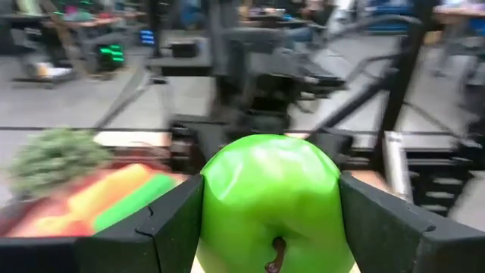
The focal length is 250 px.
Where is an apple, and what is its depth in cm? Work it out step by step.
Pixel: (273, 232)
Opposite edges: (203, 203), (339, 203)
Span in the image = 339 − 203 = 136 px
True span ≈ 5.2 cm
Depth = focal length × true span ÷ span in the image = 250 × 5.2 ÷ 136 = 9.6 cm
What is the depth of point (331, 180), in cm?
9.5
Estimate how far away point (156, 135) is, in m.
0.706
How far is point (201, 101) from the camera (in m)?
2.934
